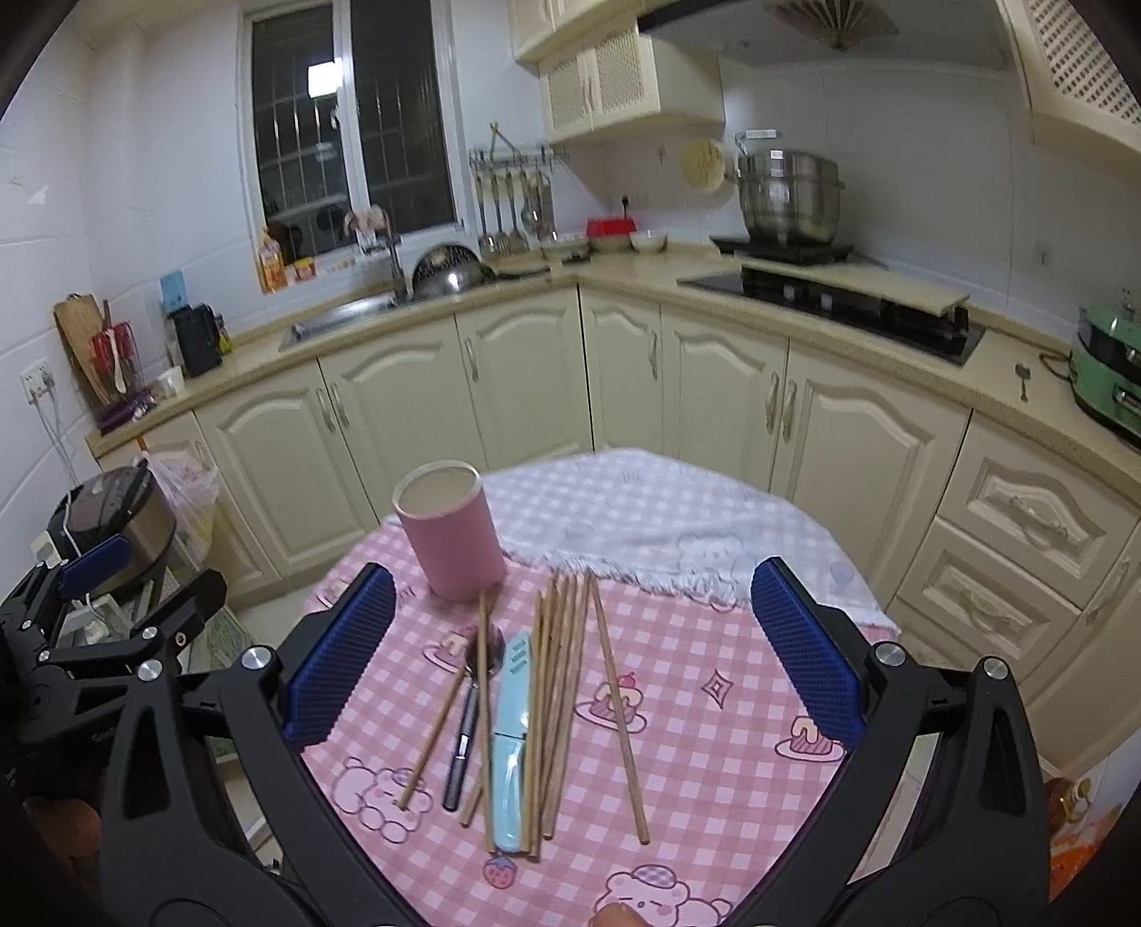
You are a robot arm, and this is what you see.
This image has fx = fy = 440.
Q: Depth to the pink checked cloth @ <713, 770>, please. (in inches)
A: 9 inches
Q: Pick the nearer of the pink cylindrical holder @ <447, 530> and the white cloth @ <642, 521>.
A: the pink cylindrical holder
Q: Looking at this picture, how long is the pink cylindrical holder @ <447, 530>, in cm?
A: 14 centimetres
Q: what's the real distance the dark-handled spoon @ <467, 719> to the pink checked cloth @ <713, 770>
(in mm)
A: 185 millimetres
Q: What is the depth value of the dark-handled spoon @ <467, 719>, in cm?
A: 28 centimetres
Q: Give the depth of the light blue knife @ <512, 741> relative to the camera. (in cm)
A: 26 centimetres
